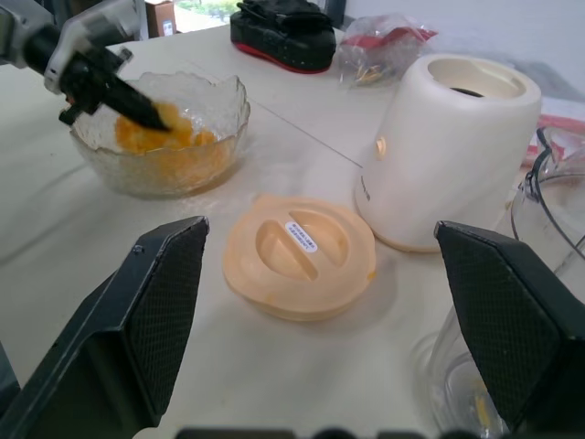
[request] How much greater is the camera distance to point (272, 25) than to point (362, 365)?
[reply] 36.5 cm
[request] How much greater is the camera distance to point (228, 134) than to point (484, 79)?
[reply] 10.7 cm
[request] How much greater is the camera distance to point (109, 179) than to point (137, 279)?
[reply] 29.4 cm
[request] Depth to point (388, 306), please.
[reply] 29.9 cm
[request] From point (109, 179), how far is point (388, 306)?
[reply] 29.3 cm
[request] Find the distance between point (228, 134) and point (137, 279).
[reply] 36.3 cm
